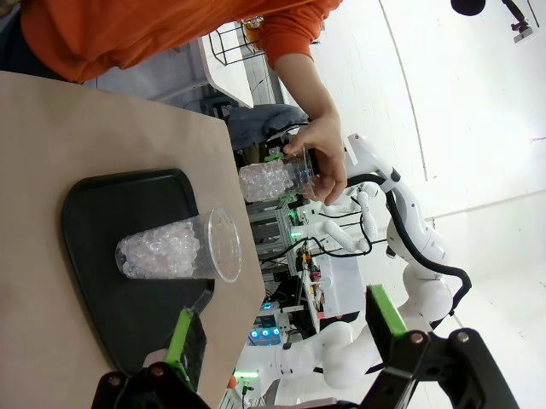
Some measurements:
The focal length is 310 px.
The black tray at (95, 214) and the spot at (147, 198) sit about 12cm from each other.
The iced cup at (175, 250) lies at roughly 33cm from the camera.
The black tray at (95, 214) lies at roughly 33cm from the camera.
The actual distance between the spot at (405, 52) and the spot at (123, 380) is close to 437cm.
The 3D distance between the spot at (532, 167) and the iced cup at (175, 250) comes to 488cm.
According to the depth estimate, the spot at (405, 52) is 340cm from the camera.
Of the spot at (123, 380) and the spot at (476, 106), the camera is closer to the spot at (123, 380).
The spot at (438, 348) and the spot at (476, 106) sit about 445cm from each other.
